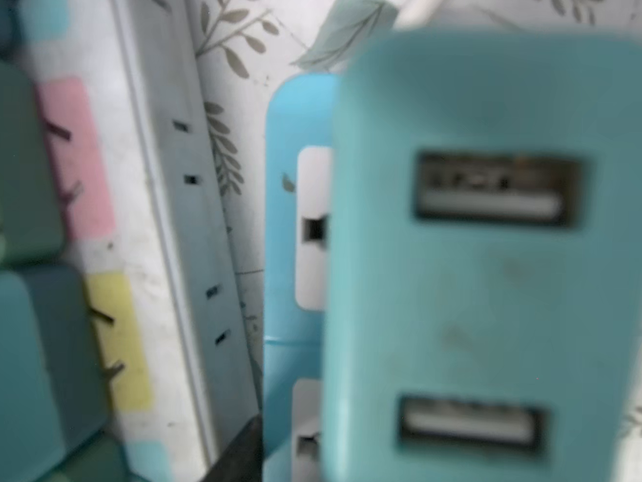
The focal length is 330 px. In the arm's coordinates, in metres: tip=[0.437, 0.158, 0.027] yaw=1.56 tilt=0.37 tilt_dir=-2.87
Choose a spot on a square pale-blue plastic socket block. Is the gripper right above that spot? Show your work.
Square pale-blue plastic socket block: at (9, 402)
Where the gripper would land: (363, 401)
Gap right in the image ≈ -0.063 m
Gap up in the image ≈ 0.025 m
Image right, in the arm's axes = (cos(yaw), sin(yaw)) = (cos(1.56), sin(1.56)) = (0.011, 1.000)
Image up, in the arm's axes = (-sin(yaw), cos(yaw)) = (-1.000, 0.011)
Move = gap right * image right + gap up * image up = -0.063 * (0.011, 1.000) + 0.025 * (-1.000, 0.011) = (-0.026, -0.063) m
New position = tip + move = (0.437, 0.158) + (-0.026, -0.063) = (0.411, 0.095) m
Distance to move = sqrt((-0.026)^2 + (-0.063)^2) = 0.068 m
Lined up (within 0.02 m)? 0.068 >= 0.02, so no
